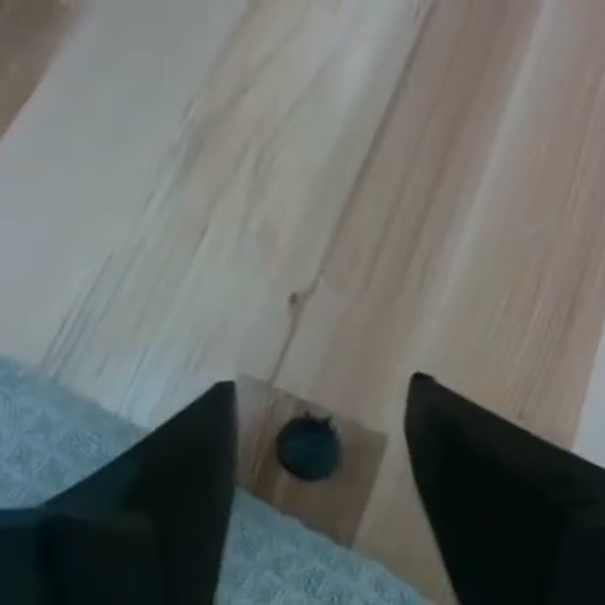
Seen from the gripper's frame, the fingertips reach the small dark berry at 306,446 by moving 0.0in left, 0.8in down and 0.6in forward.
